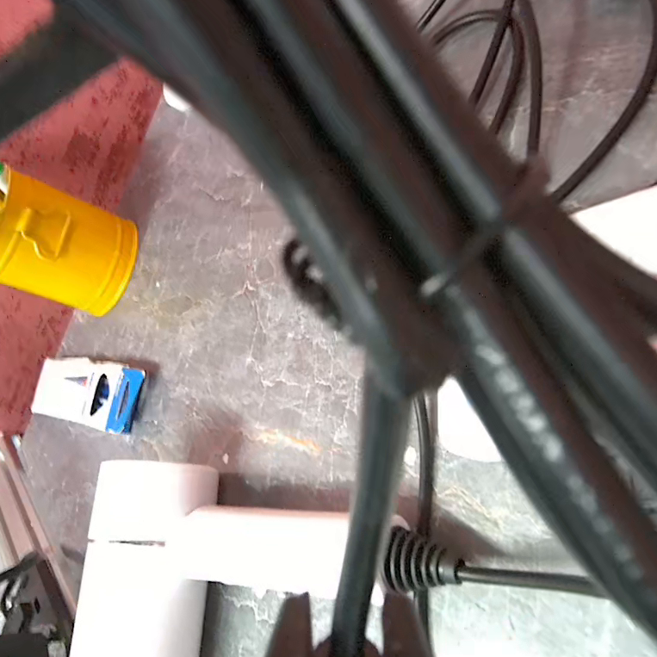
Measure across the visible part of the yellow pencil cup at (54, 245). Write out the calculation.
Actual size ≈ 8.4 cm
Endpoints: (34, 293), (75, 198)
Apparent size = √((75 − 34)² + (293 − 198)²) = 103 px
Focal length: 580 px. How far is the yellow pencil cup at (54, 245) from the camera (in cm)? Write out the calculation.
Distance from the camera = focal length × actual size ÷ apparent size = 580 × 8.4 ÷ 103 = 47.3 cm
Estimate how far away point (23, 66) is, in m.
0.10
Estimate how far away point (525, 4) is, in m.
0.29
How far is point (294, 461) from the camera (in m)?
0.32
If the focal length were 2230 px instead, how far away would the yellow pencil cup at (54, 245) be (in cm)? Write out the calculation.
Distance from the camera = focal length × actual size ÷ apparent size = 2230 × 8.4 ÷ 103 = 181.9 cm
